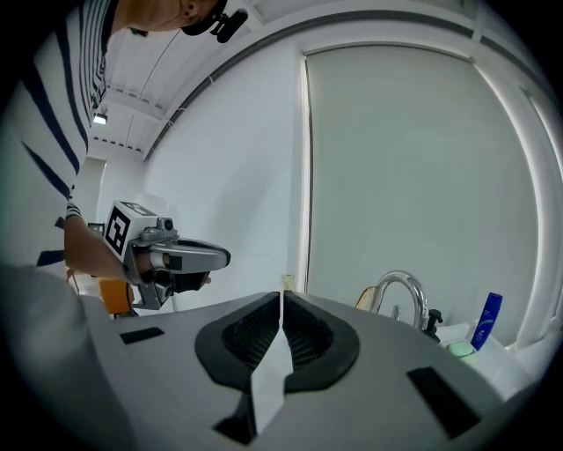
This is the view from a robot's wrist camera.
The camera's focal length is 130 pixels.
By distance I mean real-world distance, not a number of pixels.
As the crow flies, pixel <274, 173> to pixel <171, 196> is 0.913 metres.
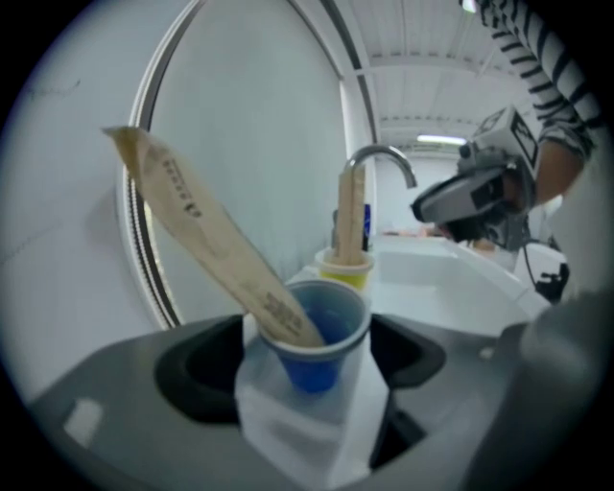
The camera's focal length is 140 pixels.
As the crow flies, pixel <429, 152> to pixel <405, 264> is 4.240 metres.
